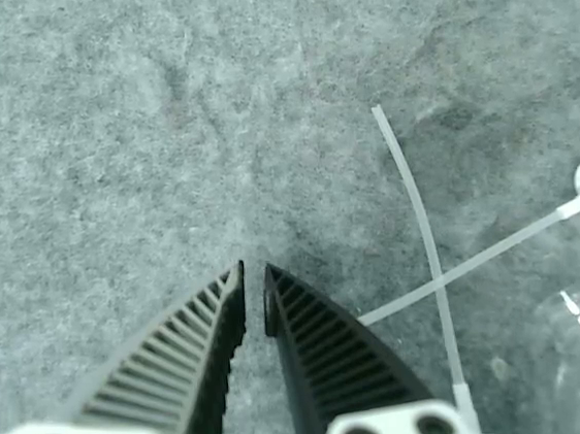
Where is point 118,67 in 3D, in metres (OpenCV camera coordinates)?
(-0.062, -0.054, 0.171)

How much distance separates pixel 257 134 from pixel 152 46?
5.2 cm

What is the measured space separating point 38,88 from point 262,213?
0.310ft

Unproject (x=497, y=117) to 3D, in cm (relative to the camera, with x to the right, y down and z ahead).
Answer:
(7.0, -3.4, 15.8)

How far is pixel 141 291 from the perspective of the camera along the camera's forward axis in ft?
0.500

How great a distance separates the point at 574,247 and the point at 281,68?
4.48 inches

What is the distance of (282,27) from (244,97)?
30 mm

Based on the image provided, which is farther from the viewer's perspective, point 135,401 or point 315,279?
point 315,279

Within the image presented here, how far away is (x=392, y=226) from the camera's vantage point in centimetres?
15.2

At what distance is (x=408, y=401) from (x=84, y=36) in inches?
6.54

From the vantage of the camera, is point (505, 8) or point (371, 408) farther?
point (505, 8)

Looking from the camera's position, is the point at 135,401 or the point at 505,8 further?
the point at 505,8

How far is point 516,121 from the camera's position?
15.7 centimetres

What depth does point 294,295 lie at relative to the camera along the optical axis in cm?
12.1

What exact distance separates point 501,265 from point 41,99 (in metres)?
0.168

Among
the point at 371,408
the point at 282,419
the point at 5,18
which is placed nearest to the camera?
the point at 371,408

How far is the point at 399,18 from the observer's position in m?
0.168

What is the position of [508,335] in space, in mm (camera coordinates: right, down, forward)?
(67, 37, 142)

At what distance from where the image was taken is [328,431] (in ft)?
0.251

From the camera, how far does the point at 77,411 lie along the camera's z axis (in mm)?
82

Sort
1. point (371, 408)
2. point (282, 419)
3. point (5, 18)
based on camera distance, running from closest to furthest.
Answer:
point (371, 408), point (282, 419), point (5, 18)

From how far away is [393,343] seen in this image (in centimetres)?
14.6

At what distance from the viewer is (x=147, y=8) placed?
17.5 cm
